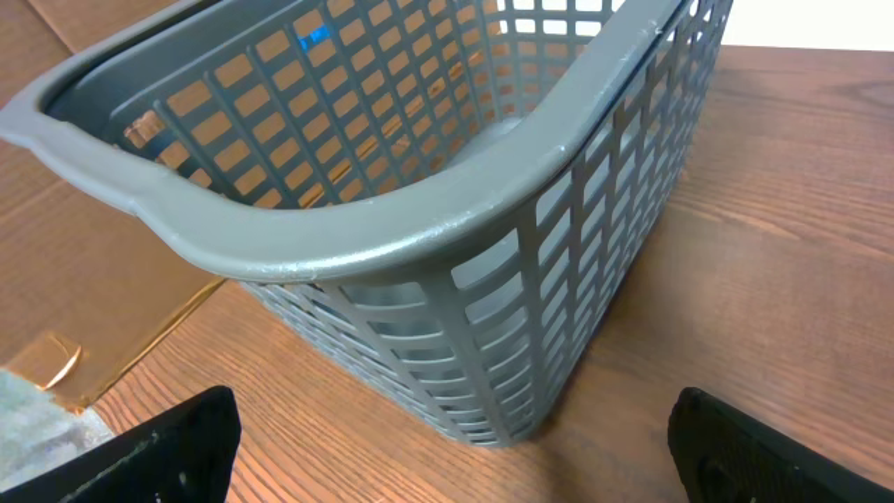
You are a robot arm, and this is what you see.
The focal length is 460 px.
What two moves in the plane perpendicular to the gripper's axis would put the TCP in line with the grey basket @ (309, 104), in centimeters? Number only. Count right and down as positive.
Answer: (-11.6, -1.7)
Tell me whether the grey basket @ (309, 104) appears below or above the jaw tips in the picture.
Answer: above
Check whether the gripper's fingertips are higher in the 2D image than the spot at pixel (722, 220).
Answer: no
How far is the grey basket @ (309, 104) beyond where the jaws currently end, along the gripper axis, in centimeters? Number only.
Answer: 32.0
